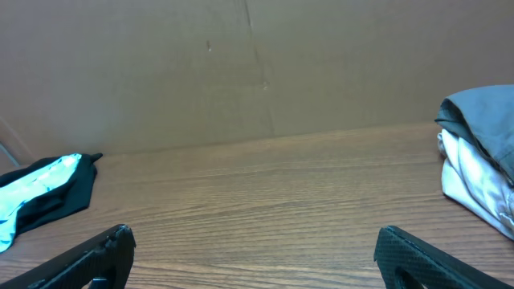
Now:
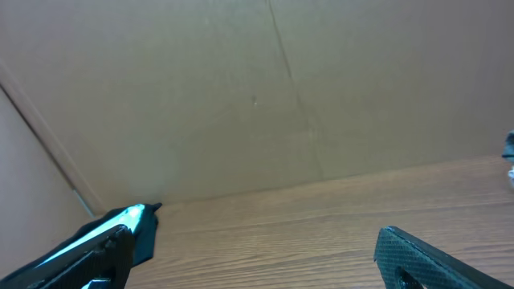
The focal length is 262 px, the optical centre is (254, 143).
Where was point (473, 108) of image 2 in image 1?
[418, 75]
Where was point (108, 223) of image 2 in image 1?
[36, 173]
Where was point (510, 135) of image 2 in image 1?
[445, 100]
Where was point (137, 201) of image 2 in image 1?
[73, 151]
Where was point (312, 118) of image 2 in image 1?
[268, 71]
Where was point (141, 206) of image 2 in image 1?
[78, 156]
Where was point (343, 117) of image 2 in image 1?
[299, 73]
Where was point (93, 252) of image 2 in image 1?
on the gripper
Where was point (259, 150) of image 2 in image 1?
[211, 101]
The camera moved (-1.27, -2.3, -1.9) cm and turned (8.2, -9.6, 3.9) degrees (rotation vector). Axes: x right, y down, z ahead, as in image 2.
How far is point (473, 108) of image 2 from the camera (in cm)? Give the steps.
Same point in image 1: (418, 75)
Lens distortion: small
Without the rotation = (418, 75) rotated by (-8.2, 9.6, -3.9) degrees = (476, 94)
Shift in y = 94 − 108 = -14 px
Pixels from centre = 94 − 143 = -49 px
Depth = (focal length × move down − pixels from centre × move ahead) ÷ shift = (262 × (-2.3) − (-49) × (-1.9)) ÷ (-14) = (-602.6 − 93.1) ÷ (-14) = -695.7 ÷ (-14) = 49.7 cm
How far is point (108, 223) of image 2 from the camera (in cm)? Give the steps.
Same point in image 1: (36, 173)
Lens distortion: small
Without the rotation = (36, 173) rotated by (-8.2, 9.6, -3.9) degrees = (100, 219)
Shift in x = 100 − 108 = -8 px, too small to triangulate
Depth ≈ 79.8 cm
